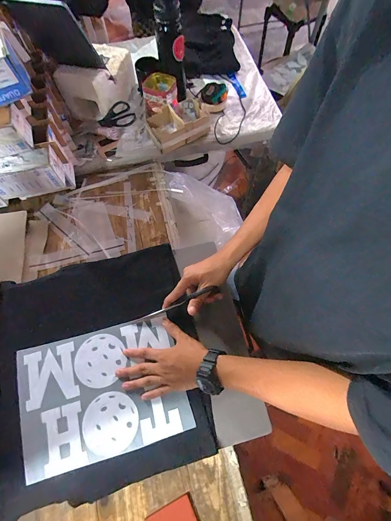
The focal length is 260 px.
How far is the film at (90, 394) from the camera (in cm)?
47.7
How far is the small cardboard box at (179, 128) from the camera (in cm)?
80.4
